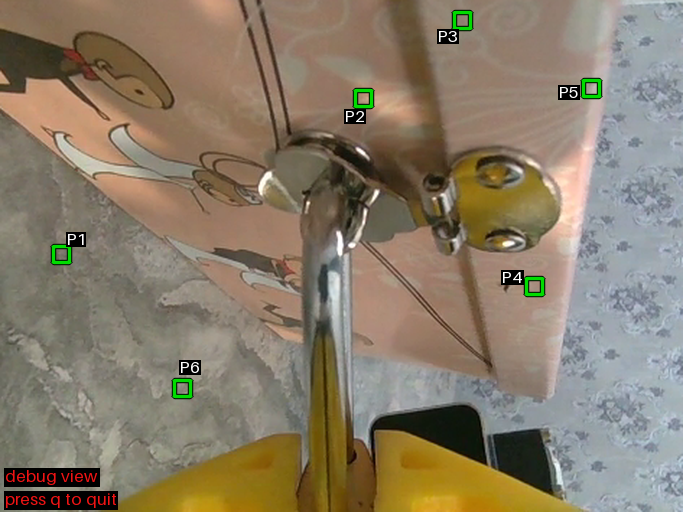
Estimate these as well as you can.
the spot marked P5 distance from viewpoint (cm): 5.5
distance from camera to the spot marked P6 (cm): 14.1
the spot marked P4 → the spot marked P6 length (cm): 8.9
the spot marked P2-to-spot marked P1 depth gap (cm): 3.6
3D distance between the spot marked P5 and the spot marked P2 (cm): 2.4
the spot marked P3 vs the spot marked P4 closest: spot marked P3
